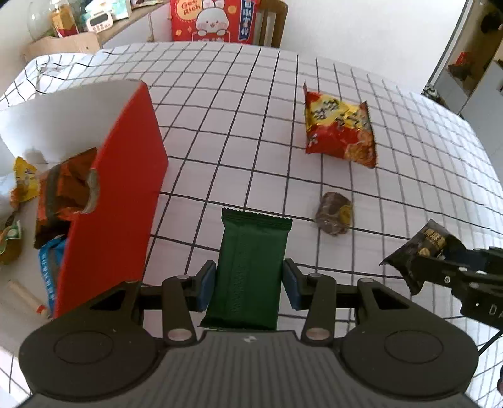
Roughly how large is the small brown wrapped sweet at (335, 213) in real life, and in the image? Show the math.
Real span ≈ 4.0 cm
Opposite edges: (328, 234), (342, 194)
Span in the image = √((342 − 328)² + (234 − 194)²) = 42 px
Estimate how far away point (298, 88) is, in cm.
33.6
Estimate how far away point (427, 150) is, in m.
0.30
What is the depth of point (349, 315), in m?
0.18
